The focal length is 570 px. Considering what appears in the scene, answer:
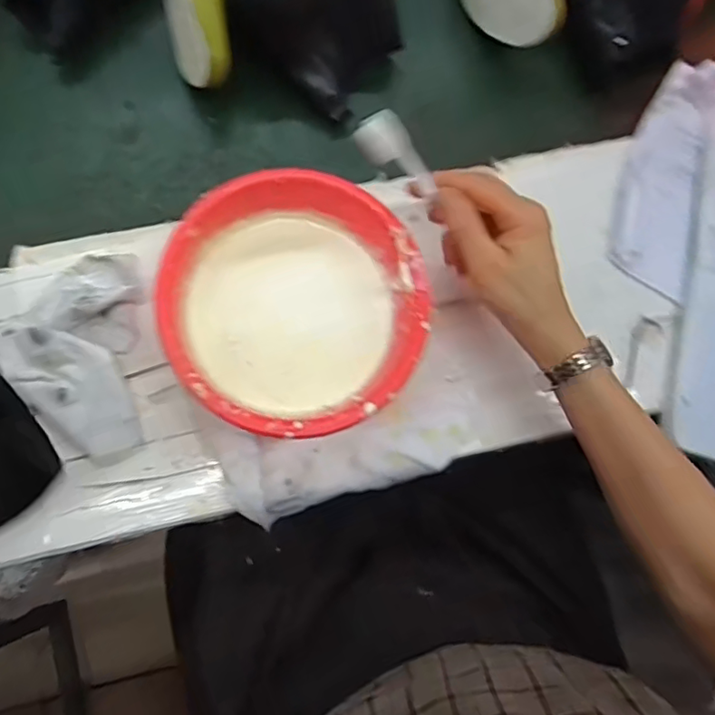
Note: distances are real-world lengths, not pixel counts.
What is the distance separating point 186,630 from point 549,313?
0.401 metres

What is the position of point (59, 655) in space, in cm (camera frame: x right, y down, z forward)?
(-57.1, 56.3, 103.2)

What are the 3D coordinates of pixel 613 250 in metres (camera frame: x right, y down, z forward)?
(0.215, -0.095, 0.540)

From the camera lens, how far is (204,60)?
0.480 metres

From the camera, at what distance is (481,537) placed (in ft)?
1.731

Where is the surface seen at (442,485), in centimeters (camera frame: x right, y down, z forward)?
(7.2, 11.7, 55.7)

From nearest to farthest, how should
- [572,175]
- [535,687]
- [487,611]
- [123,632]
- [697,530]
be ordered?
[535,687] < [697,530] < [487,611] < [572,175] < [123,632]

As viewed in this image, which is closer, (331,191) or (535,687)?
(535,687)

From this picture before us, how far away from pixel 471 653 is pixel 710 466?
11.60 inches

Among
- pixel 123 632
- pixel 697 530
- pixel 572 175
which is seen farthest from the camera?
pixel 123 632

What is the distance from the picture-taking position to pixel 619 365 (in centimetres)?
53.3

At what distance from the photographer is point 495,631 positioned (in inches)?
18.32

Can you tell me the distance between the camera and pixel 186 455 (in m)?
0.439

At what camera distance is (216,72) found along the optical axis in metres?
0.484

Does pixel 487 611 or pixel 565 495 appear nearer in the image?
pixel 487 611

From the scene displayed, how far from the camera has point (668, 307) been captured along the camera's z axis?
0.537 metres

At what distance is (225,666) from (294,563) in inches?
3.88

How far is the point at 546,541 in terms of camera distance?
1.834ft

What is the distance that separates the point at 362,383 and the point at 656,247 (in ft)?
0.971

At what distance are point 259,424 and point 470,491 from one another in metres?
0.252

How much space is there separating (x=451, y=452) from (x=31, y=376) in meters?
0.335

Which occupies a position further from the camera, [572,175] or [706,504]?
[572,175]

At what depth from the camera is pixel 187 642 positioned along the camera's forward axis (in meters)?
0.495
